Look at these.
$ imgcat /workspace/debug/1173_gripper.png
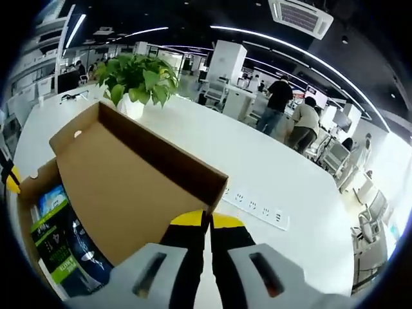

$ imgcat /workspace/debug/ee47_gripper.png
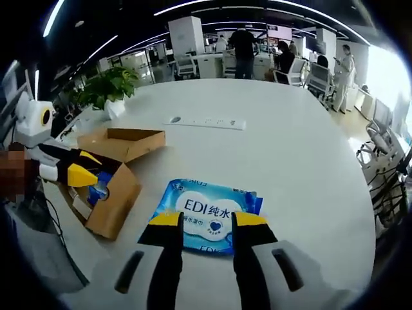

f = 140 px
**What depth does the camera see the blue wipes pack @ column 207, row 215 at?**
Close to 20 centimetres.

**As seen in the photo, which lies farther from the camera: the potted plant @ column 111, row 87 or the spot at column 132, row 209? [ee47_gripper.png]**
The potted plant @ column 111, row 87 lies farther out.

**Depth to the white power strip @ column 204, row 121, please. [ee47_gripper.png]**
Its depth is about 46 centimetres.

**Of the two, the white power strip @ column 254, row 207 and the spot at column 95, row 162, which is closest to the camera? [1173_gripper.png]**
the spot at column 95, row 162

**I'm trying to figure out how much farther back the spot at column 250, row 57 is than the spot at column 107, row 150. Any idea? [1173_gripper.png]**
Close to 439 centimetres.

